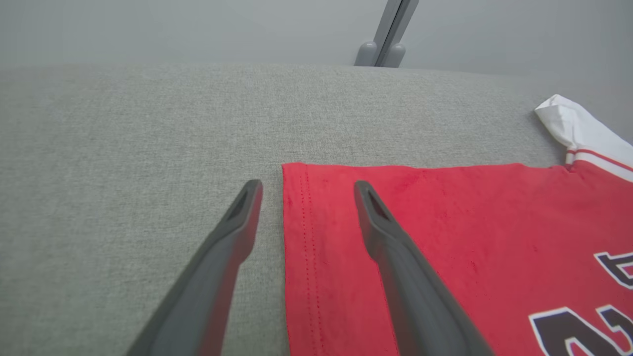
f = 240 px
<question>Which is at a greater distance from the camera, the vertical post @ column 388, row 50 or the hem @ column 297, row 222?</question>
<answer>the vertical post</answer>
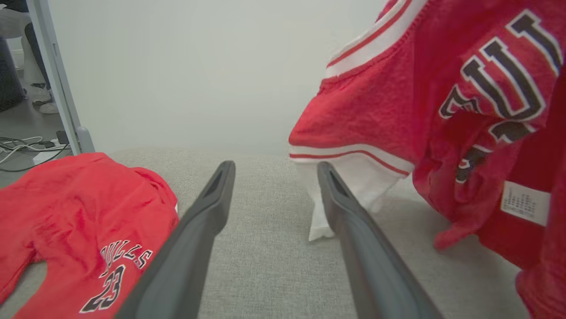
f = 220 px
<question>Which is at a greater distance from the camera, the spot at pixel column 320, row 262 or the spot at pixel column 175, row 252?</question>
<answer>the spot at pixel column 320, row 262</answer>
